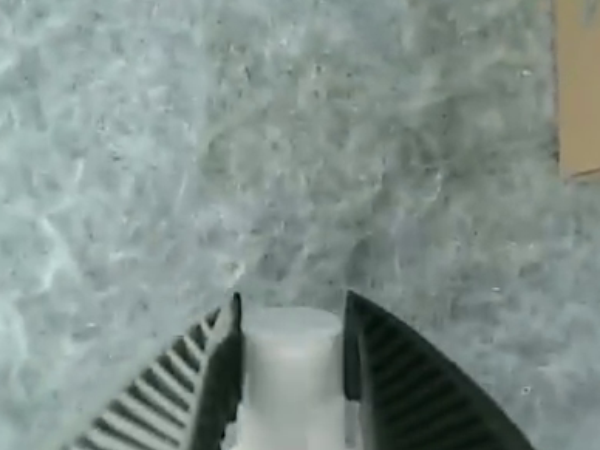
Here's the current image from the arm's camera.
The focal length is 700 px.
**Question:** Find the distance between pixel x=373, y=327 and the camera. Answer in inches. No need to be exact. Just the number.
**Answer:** 5

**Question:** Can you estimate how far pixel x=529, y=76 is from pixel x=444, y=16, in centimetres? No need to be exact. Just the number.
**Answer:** 3

